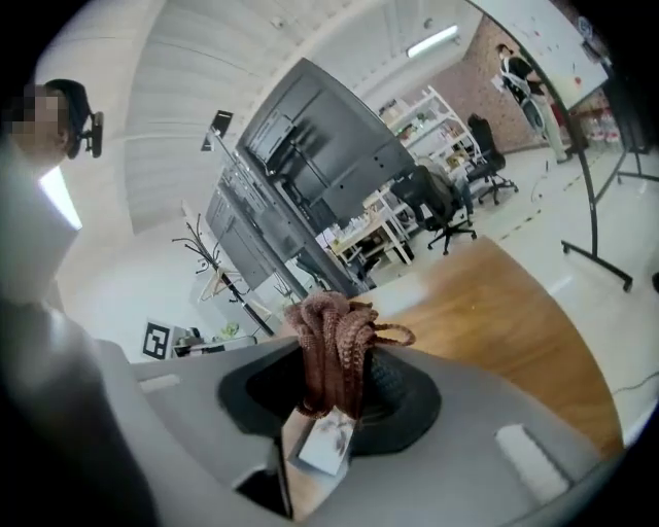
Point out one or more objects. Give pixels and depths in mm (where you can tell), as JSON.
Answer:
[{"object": "cloth", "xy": [330, 344], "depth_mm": 89}, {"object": "small white label", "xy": [326, 445]}]

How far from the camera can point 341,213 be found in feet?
1.83

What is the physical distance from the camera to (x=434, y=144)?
217.3 centimetres

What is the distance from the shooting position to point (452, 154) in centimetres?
200.8

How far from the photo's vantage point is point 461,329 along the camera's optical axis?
181mm

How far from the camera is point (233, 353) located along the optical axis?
64 millimetres

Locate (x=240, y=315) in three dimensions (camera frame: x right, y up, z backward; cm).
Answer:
(-98.7, -57.6, -151.2)

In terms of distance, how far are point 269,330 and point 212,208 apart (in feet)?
3.26

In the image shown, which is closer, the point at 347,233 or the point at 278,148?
the point at 278,148

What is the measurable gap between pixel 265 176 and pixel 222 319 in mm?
1710

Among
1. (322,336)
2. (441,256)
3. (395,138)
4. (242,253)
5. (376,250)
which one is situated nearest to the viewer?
(322,336)

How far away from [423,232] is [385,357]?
9.950ft

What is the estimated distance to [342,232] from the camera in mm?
2911

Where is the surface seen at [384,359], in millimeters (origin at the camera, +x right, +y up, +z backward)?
(28, -51, -71)

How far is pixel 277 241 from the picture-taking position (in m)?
0.72

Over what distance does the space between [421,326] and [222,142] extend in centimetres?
100.9

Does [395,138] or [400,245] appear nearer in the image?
[395,138]

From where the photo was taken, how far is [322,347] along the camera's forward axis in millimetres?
89
